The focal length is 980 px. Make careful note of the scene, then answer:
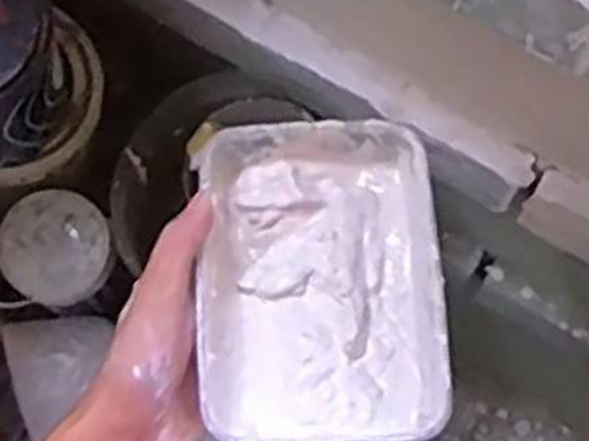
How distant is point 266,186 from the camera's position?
1.697 ft

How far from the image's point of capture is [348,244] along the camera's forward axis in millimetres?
495

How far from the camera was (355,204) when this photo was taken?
0.512 metres

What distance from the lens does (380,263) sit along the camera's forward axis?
49.7cm

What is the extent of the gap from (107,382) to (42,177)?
1.746 feet

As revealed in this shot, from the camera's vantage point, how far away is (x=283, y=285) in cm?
49.0

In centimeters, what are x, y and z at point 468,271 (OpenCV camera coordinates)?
(19.9, 5.9, 111.1)

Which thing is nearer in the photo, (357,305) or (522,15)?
(357,305)

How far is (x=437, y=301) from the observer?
46.0 cm

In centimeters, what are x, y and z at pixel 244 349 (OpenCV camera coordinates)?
(-2.5, 6.5, 48.7)

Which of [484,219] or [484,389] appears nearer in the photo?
[484,219]

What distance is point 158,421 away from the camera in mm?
453

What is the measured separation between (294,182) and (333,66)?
0.371 meters

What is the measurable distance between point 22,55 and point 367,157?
0.352m

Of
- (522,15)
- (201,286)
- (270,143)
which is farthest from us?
(522,15)

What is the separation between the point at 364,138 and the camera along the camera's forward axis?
0.507 m

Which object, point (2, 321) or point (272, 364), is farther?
point (2, 321)

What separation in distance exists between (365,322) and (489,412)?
3.666 ft

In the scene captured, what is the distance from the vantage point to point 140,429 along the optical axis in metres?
0.445

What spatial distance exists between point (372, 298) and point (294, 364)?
53 millimetres

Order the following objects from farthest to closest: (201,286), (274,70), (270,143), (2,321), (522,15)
(2,321)
(274,70)
(522,15)
(270,143)
(201,286)

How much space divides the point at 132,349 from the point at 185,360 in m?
0.025

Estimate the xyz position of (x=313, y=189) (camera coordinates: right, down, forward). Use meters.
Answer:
(0.010, -0.016, 0.514)
